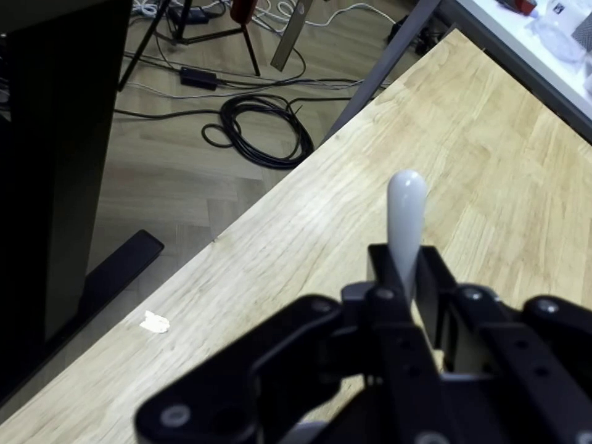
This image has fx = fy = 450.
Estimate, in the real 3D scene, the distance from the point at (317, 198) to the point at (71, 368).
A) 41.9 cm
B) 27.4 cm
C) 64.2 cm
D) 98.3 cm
B
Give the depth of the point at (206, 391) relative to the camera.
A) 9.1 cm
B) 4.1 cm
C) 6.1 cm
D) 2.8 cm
A
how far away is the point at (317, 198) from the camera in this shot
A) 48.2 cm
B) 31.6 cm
A
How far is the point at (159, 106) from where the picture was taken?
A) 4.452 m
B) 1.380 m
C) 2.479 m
B
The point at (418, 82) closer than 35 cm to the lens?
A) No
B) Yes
A
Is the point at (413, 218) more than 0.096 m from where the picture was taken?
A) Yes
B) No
A
